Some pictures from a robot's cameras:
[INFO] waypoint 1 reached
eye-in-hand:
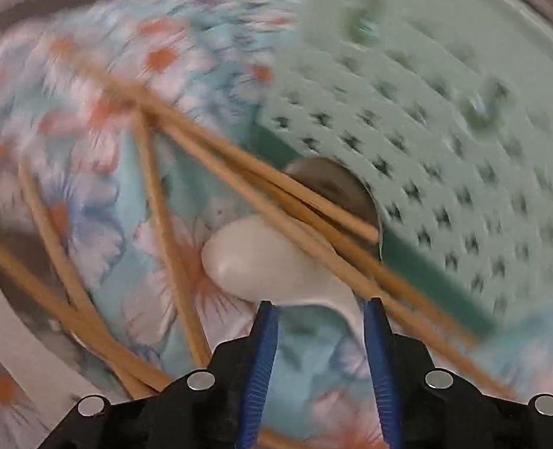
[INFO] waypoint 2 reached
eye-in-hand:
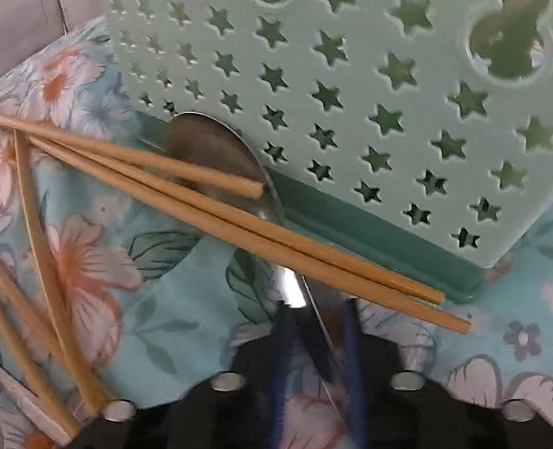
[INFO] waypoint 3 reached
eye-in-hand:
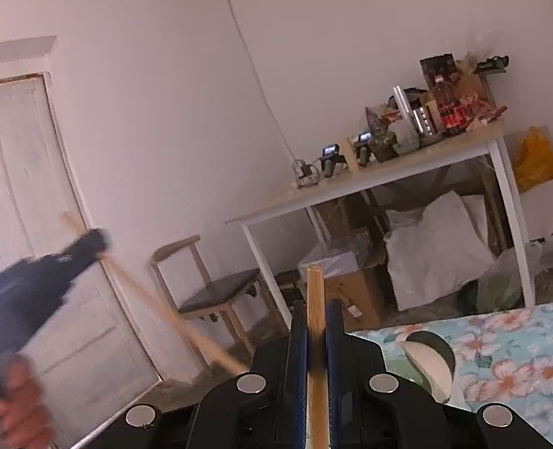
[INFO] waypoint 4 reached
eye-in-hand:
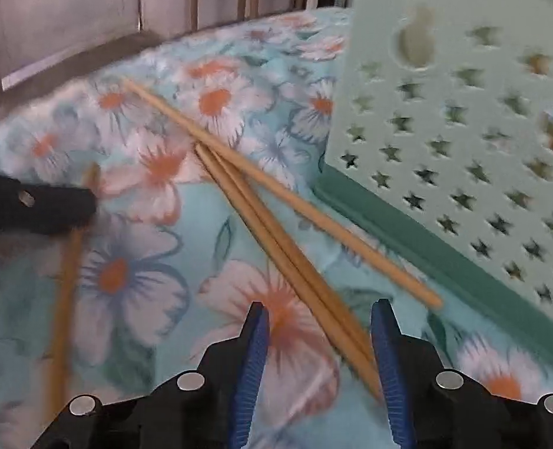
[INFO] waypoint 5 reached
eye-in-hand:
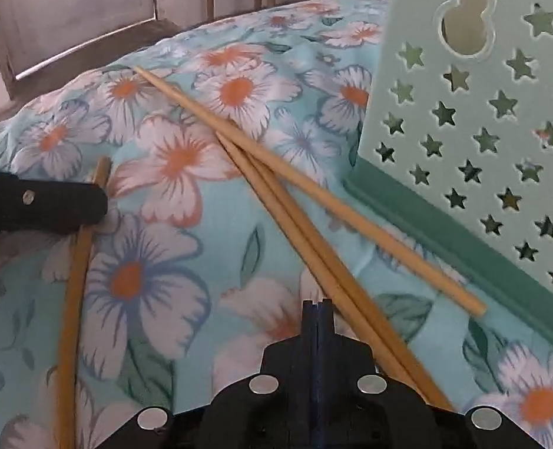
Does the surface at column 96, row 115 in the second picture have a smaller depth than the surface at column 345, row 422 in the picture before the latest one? no
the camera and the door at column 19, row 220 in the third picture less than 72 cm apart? no
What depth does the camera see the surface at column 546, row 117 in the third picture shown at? approximately 155.4 cm
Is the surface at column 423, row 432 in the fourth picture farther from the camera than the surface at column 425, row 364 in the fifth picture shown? no
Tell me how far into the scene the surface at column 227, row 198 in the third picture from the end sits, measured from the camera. approximately 225.7 cm
